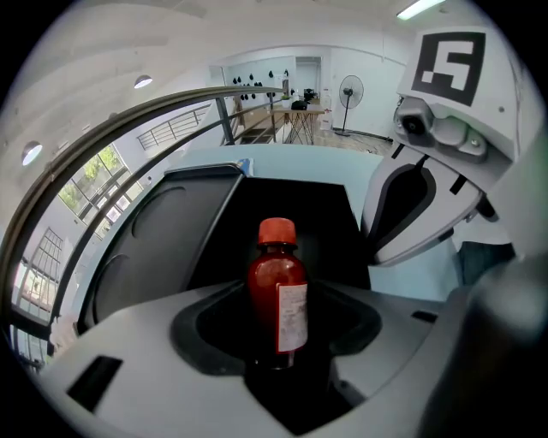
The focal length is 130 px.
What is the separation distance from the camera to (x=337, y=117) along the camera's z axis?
2852 mm

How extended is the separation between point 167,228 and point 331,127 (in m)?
4.383

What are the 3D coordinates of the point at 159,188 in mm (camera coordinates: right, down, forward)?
(-164, -44, 147)

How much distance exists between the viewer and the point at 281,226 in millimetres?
95

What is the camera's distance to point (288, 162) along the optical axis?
11.94 inches

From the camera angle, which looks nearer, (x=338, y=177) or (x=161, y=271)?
(x=161, y=271)

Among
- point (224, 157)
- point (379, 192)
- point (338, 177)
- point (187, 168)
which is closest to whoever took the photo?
point (379, 192)

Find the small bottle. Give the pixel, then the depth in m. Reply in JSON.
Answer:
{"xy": [278, 295], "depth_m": 0.071}

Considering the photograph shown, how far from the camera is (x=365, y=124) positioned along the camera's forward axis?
2.708 m

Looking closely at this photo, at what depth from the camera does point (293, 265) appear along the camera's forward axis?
0.083m

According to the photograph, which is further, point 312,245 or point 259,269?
point 312,245

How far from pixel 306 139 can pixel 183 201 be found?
316.9 cm

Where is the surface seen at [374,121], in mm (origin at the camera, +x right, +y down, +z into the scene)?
(2779, -2722, 2549)

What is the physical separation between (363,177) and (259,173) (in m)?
0.235

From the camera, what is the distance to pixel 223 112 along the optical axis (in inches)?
28.97

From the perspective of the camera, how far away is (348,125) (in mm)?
2894

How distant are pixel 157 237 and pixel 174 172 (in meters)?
0.114

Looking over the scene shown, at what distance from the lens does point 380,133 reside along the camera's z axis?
105.83 inches
